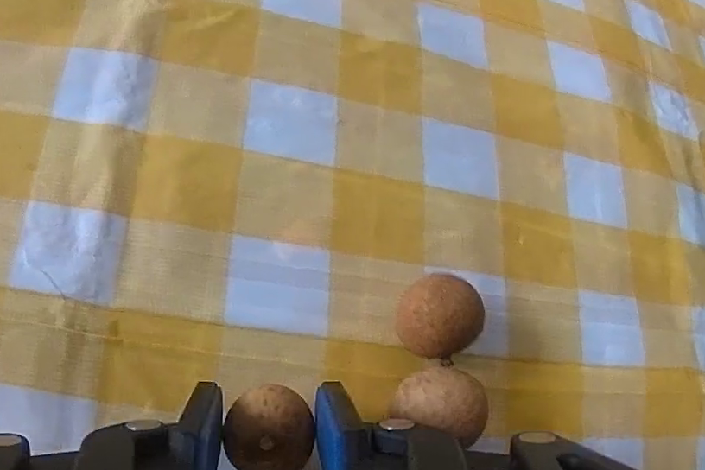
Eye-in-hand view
- estimated width of the small brown fruit at pixel (270, 430): 2.1 cm.
- camera range to the yellow checked cloth: 20.0 cm.
- sensor-to-small brown fruit at pixel (270, 430) distance: 13.6 cm.
